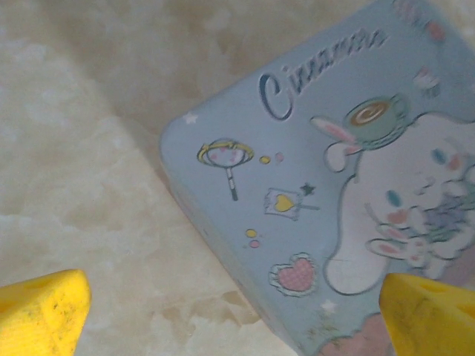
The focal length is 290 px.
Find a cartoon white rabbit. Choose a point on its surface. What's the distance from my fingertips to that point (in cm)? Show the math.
Where the fingertips would meet: pixel (235, 286), depth: about 9.4 cm
Cartoon white rabbit: pixel (413, 165), depth: about 13.3 cm
Forward = object depth - fingertip depth = 13.3 - 9.4 = 3.9 cm
Right of the fingertips: about 8.2 cm
Down from the fingertips: about -4.1 cm
Straight-line distance = sqrt(forward^2 + right^2 + down^2) = sqrt(3.9^2 + 8.2^2 + (-4.1)^2) = 10.0 cm
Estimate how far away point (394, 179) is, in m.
0.130
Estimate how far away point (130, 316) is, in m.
0.164
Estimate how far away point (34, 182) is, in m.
0.174
